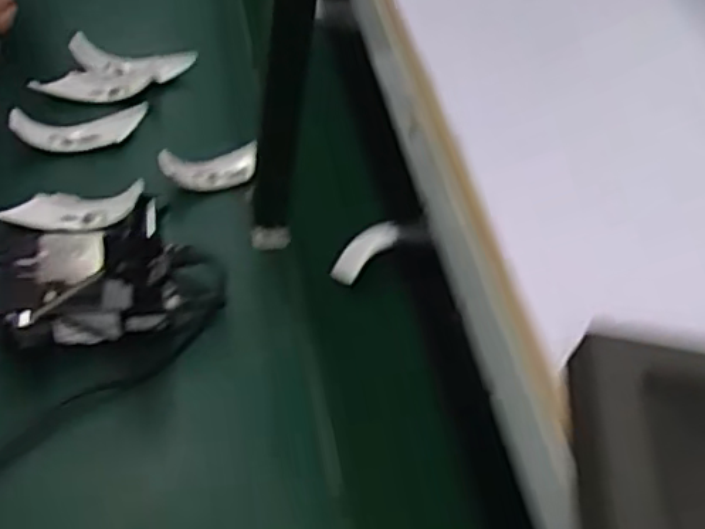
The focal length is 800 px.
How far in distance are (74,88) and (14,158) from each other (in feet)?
0.52

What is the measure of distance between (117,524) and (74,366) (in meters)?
0.16

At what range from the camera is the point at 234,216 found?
3.389ft

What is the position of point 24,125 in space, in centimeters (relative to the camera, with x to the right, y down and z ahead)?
(-43.3, -18.4, 100.7)

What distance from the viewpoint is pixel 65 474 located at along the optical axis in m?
0.77

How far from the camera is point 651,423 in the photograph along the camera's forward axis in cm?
34.0

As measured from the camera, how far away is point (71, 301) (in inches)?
31.01

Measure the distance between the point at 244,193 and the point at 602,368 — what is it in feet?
2.48

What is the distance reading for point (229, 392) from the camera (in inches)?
32.00

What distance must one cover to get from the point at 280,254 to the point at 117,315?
0.27 m

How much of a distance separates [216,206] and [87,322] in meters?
0.28

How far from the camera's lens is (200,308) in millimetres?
857

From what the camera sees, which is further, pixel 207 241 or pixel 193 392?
pixel 207 241

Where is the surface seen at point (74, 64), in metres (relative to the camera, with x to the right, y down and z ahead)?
(-0.413, -0.297, 1.137)

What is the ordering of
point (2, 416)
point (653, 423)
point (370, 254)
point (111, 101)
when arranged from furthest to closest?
point (111, 101)
point (370, 254)
point (2, 416)
point (653, 423)

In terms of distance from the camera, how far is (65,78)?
1107 millimetres

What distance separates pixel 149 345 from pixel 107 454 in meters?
0.12

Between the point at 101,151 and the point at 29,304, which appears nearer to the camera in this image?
the point at 29,304

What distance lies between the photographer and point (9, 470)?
758 mm

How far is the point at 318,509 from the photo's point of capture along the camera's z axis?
0.79 m

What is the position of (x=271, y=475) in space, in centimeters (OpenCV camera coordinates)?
(-8.2, 21.2, 80.2)

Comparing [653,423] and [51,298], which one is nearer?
[653,423]

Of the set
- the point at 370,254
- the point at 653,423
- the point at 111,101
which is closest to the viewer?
the point at 653,423
